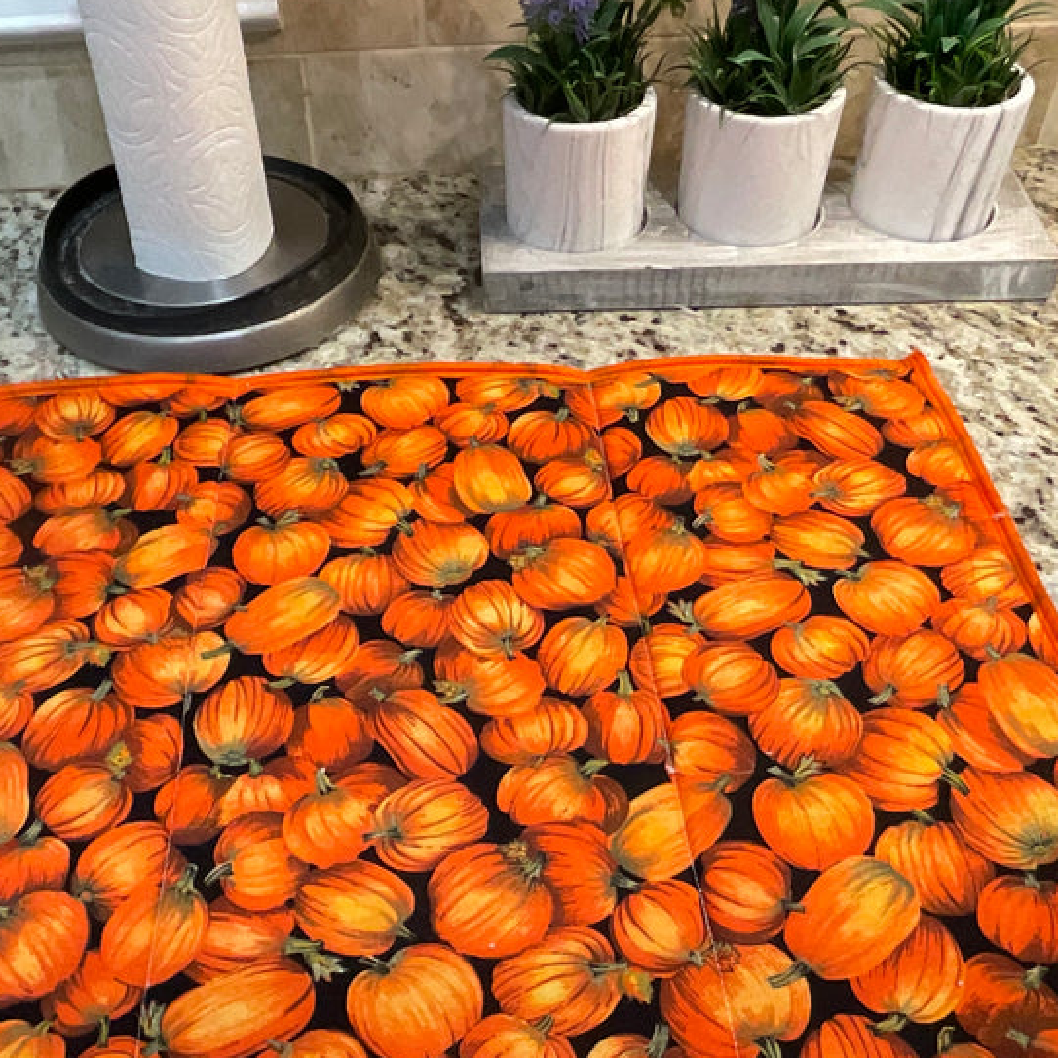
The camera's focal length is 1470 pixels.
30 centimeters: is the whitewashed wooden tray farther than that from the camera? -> Yes
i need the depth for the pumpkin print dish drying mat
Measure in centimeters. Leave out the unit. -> 60.1
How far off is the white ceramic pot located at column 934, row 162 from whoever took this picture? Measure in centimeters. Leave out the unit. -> 76.2
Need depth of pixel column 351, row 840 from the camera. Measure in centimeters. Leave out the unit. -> 58.2
